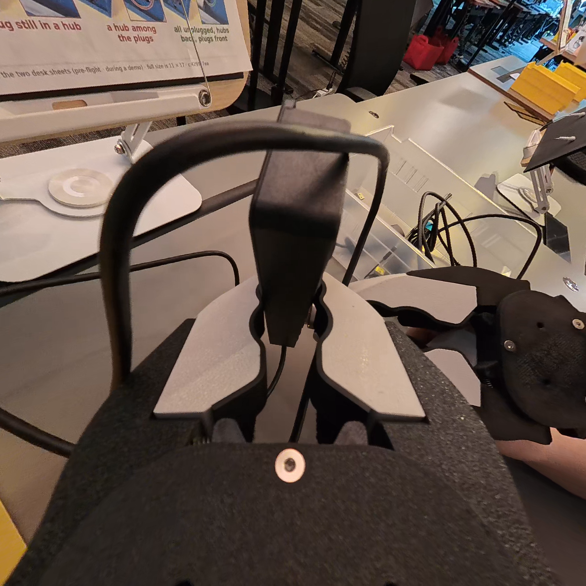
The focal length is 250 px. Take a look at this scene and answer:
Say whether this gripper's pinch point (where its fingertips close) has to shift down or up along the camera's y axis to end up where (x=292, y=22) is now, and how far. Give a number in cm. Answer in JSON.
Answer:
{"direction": "up", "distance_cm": 75.1}

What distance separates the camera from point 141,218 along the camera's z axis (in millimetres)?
295

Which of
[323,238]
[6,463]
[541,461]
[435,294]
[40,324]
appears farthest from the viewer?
[541,461]

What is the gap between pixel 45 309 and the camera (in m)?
0.225

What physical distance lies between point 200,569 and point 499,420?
0.149 metres

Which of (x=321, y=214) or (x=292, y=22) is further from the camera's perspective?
(x=292, y=22)

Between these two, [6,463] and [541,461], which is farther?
[541,461]

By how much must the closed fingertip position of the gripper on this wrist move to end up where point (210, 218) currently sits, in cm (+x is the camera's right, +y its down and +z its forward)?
(-11.0, -9.2, 18.6)

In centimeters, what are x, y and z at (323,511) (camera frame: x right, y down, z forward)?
(0.5, 3.8, 4.3)

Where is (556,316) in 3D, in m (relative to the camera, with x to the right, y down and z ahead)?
(0.148, 0.013, 0.138)

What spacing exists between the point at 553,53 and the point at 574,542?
2.235 meters

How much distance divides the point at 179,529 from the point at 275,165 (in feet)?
0.246

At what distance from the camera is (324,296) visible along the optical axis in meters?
0.108

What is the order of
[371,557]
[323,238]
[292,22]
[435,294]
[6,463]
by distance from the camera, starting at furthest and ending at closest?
[292,22] → [6,463] → [435,294] → [323,238] → [371,557]

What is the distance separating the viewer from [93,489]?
4.9 cm

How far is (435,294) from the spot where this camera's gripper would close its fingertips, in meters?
0.087

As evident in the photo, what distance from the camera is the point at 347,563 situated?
1.50 inches

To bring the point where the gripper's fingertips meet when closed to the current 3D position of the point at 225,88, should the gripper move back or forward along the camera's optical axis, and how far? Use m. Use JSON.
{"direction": "forward", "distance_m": 0.093}

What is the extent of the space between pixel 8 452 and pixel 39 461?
0.021 metres

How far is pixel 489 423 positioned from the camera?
0.124m

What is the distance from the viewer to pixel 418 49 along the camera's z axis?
11.080 feet

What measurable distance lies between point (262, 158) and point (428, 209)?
0.303 meters

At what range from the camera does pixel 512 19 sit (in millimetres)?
4205

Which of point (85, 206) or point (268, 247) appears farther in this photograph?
point (85, 206)

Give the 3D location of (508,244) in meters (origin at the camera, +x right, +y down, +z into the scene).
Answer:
(0.322, -0.072, 0.367)

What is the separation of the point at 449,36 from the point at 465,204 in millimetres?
5473

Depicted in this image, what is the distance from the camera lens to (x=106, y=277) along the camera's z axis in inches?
1.87
